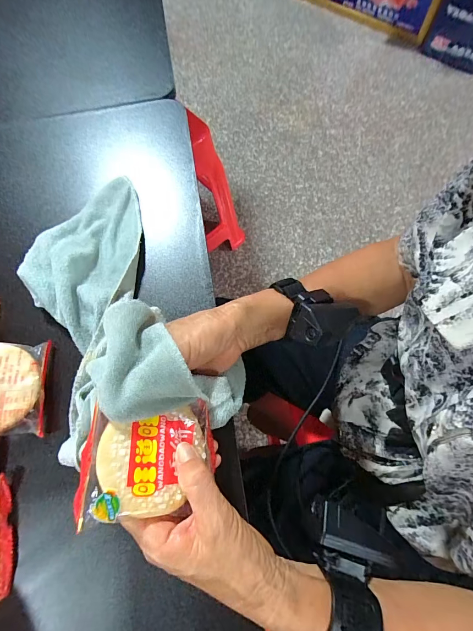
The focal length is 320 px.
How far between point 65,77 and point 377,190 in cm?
117.9

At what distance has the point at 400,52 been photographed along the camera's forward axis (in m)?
1.563

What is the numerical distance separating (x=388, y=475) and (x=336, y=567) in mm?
116

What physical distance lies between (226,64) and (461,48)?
1.074 m

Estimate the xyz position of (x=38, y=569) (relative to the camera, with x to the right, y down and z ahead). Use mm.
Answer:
(-163, 209, 263)

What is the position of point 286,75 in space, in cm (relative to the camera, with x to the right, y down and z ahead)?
(24.1, -114.7, 152.7)

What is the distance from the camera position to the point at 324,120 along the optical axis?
145.3 cm

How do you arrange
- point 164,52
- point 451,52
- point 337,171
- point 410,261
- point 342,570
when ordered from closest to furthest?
point 342,570 → point 410,261 → point 164,52 → point 337,171 → point 451,52

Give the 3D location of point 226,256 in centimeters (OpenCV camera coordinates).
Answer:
(-3.8, -22.1, 120.6)

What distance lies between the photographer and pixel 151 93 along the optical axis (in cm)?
44.2

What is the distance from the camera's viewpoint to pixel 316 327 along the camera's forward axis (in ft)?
0.841

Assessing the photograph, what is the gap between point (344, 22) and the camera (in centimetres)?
166.3

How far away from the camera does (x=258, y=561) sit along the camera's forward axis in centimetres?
20.8

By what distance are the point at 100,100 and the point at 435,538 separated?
64.3 cm

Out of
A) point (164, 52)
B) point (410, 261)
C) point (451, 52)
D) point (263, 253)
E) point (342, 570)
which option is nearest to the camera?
point (342, 570)

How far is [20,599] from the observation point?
25.3cm

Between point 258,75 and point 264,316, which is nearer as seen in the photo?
point 264,316

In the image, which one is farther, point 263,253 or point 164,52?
point 263,253

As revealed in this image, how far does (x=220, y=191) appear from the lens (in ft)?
3.181

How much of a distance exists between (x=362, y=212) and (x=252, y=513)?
115.6cm

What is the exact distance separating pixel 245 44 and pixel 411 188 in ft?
3.704

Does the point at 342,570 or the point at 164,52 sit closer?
the point at 342,570

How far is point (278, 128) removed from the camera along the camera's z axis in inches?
55.98
